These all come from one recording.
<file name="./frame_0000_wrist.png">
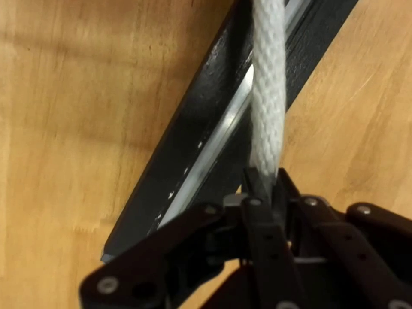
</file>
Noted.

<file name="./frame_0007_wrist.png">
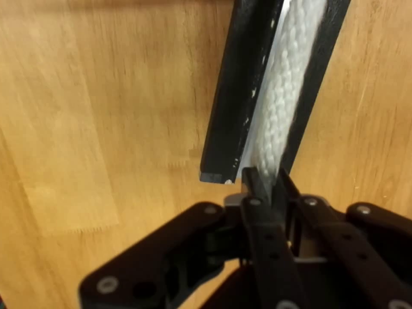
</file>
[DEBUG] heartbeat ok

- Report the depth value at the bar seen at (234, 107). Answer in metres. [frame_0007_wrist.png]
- Seen from the camera, the bar seen at (234, 107) lies at a depth of 0.213 m.
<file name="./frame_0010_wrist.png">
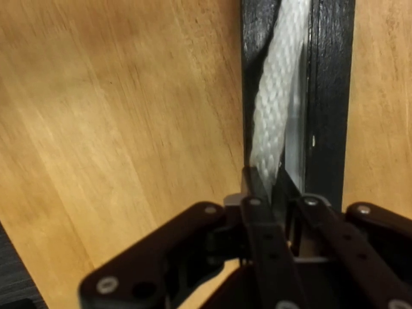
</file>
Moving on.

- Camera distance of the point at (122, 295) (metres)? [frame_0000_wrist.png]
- The estimated depth of the point at (122, 295) from the camera is 0.081 m.
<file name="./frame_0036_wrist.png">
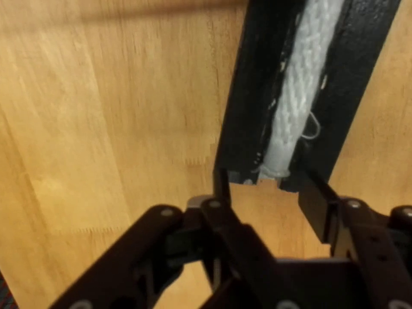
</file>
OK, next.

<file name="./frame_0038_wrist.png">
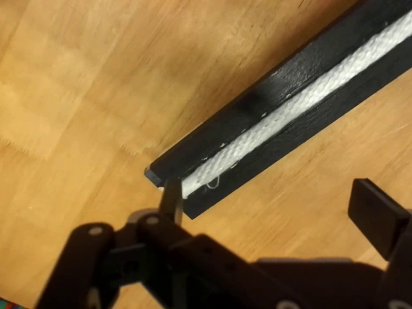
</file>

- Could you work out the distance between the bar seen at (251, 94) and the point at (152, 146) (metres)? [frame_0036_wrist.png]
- distance from the bar seen at (251, 94) to the point at (152, 146) is roughly 0.106 m
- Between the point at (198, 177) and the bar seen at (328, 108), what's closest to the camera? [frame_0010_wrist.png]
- In the comparison between the point at (198, 177) and the bar seen at (328, 108), the closer to the camera is the bar seen at (328, 108).
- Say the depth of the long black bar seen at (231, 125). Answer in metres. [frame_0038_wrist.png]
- Relative to the camera, the long black bar seen at (231, 125) sits at a depth of 0.267 m.
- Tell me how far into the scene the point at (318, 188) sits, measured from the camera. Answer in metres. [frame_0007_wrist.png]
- The image puts the point at (318, 188) at a depth of 0.319 m.
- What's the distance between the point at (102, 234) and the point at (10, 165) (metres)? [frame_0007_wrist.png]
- From the point at (102, 234) to the point at (10, 165) it is 0.106 m.
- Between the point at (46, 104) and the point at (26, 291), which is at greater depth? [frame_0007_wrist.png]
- From the camera's viewpoint, the farther of the point at (46, 104) and the point at (26, 291) is the point at (26, 291).
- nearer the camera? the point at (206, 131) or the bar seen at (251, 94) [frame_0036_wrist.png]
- Of the bar seen at (251, 94) and the point at (206, 131), the one nearer the lens is the bar seen at (251, 94).
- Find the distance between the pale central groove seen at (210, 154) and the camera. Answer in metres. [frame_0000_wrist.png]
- The pale central groove seen at (210, 154) has a depth from the camera of 0.221 m.
